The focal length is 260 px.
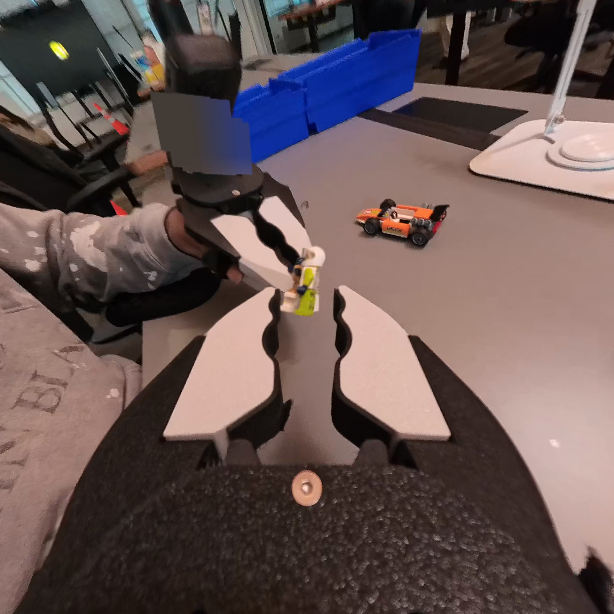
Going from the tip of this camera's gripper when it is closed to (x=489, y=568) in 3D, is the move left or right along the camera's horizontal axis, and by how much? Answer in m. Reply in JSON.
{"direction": "right", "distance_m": 0.028}

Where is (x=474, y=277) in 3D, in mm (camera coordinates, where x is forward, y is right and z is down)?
(259, 168, -29)

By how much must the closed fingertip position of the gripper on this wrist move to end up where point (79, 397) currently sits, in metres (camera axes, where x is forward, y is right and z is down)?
(0.097, -0.213, 0.094)

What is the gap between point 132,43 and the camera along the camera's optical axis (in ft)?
14.257

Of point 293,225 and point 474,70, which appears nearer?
point 293,225

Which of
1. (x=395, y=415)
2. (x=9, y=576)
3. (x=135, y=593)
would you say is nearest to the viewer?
(x=135, y=593)

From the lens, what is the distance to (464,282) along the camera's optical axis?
0.847ft

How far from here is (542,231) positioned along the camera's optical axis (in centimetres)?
27.2

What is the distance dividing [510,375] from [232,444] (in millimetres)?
221

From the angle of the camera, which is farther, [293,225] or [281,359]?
[281,359]

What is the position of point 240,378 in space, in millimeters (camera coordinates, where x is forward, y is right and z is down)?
(77, -20, 21)

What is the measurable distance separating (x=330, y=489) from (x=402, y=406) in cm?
3.0

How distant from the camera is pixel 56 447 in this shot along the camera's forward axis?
0.687 feet

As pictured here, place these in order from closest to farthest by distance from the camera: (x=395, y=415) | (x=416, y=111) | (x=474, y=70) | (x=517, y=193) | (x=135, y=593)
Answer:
(x=135, y=593), (x=395, y=415), (x=517, y=193), (x=416, y=111), (x=474, y=70)

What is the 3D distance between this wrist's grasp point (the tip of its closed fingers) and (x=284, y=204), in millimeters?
117

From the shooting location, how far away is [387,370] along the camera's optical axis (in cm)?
8.0

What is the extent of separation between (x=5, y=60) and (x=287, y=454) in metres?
6.560

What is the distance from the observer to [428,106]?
0.553 meters

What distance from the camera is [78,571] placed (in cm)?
4.2

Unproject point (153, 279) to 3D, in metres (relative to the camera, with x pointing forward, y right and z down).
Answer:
(0.336, -0.199, -0.036)

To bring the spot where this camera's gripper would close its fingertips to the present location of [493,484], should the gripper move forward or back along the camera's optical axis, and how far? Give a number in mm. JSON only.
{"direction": "back", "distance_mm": 91}

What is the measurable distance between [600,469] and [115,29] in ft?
23.040

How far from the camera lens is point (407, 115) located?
0.550 m

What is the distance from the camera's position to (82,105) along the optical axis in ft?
13.882

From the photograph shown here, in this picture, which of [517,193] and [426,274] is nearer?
[426,274]

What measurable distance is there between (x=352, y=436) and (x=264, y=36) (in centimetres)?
650.1

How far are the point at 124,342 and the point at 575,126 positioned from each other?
2.418ft
